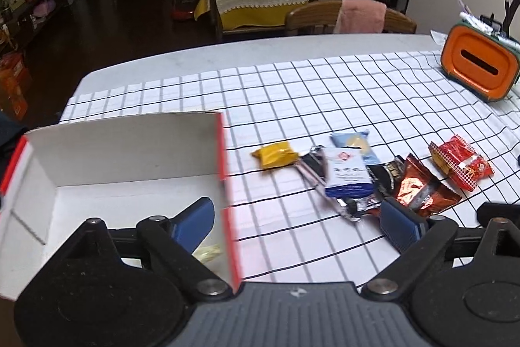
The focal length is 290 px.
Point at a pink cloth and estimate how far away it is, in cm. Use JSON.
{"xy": [359, 15], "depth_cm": 86.2}
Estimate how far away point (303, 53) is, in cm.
63.3
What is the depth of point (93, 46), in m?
2.01
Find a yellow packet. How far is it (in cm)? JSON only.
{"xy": [280, 154], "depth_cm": 38.4}
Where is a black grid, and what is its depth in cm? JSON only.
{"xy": [398, 98], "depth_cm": 54.7}
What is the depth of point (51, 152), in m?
0.28
